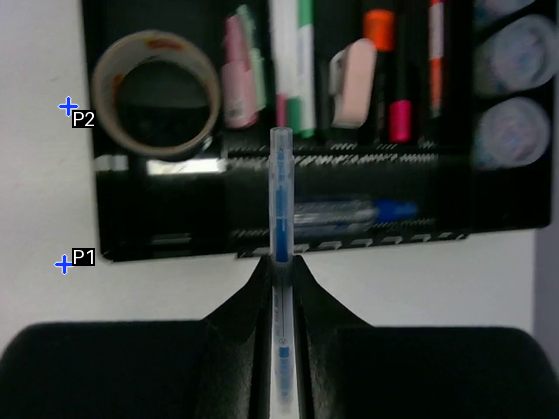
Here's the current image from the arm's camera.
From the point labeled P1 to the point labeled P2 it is 0.12 metres.
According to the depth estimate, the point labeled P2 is 0.26 metres from the camera.
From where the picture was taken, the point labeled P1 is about 0.27 metres away.
